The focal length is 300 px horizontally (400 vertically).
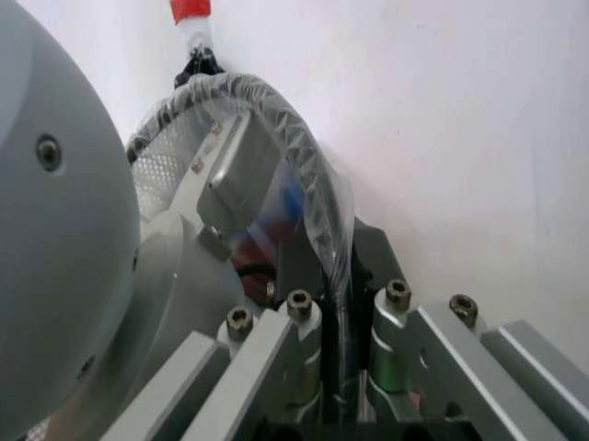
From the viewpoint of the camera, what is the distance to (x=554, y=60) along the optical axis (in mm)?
338

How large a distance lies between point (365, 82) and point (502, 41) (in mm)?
157

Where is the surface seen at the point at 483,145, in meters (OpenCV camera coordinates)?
(0.234, -0.072, 0.362)

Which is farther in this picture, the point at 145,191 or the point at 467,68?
the point at 467,68

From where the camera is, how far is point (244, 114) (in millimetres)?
142

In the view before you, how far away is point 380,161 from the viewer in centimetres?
38.9

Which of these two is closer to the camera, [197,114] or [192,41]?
[197,114]

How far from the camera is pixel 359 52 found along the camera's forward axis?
14.93 inches

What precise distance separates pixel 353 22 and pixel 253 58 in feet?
0.445

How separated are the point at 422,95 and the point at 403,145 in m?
0.051

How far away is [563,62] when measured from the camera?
1.105 ft

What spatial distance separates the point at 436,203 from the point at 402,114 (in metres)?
0.095

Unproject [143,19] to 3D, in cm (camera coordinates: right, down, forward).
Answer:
(-21.6, -22.3, 43.2)

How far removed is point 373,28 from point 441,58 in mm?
87

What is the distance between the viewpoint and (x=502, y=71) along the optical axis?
0.349 meters

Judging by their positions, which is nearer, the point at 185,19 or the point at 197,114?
the point at 197,114

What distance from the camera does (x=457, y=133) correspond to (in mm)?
367

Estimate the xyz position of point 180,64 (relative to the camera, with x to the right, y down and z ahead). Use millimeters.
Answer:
(-159, -172, 429)

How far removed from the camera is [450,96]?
364 mm

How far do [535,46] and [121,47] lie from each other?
545 mm

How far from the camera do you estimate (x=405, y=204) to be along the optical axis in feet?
1.271
